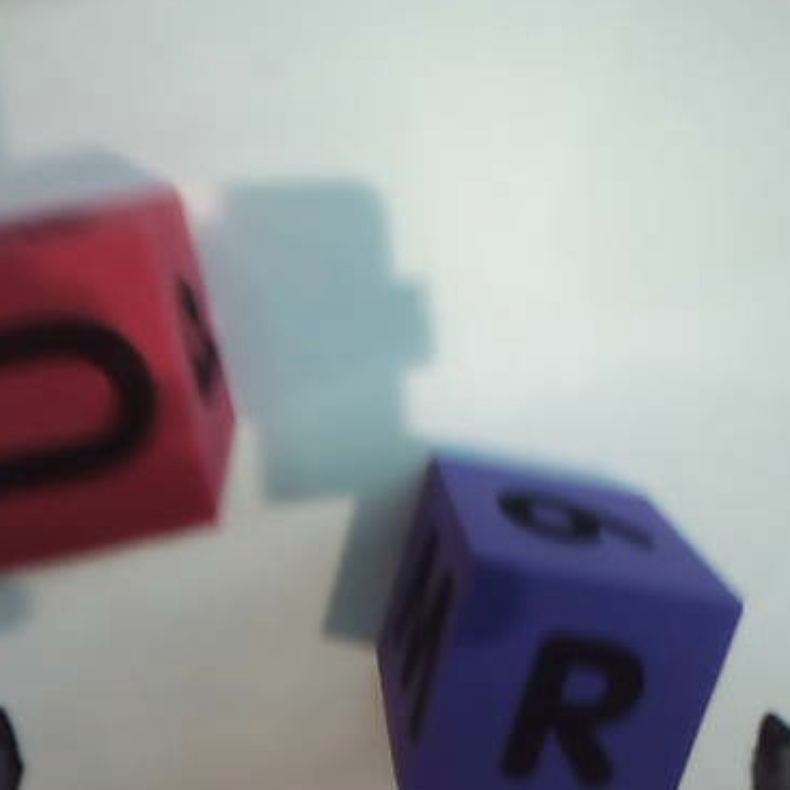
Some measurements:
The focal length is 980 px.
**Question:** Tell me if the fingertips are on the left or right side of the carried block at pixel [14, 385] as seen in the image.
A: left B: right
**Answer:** B

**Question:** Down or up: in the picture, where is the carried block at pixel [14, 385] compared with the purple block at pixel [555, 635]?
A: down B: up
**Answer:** B

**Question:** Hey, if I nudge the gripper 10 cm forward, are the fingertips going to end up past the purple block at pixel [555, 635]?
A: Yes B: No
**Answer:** A

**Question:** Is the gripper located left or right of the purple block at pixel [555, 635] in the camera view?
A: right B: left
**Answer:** B

